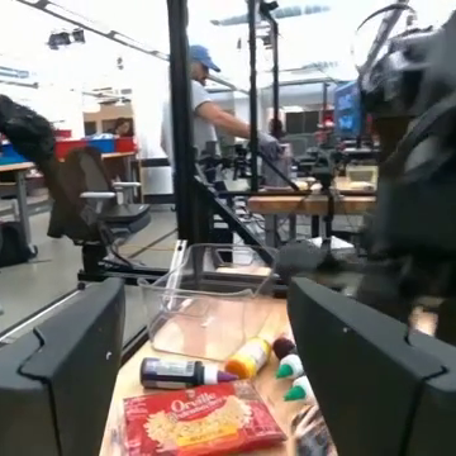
[request] Were the photo reflected across its horizontal midline, where would the green cap near (297,394) end up, right or left?
[reply] right
[request] If sunlight bounced off a mirror at the green cap near (297,394) and landed on the small bottle near (165,374), which way in the frame would the reflected light travel, left or right?
[reply] left
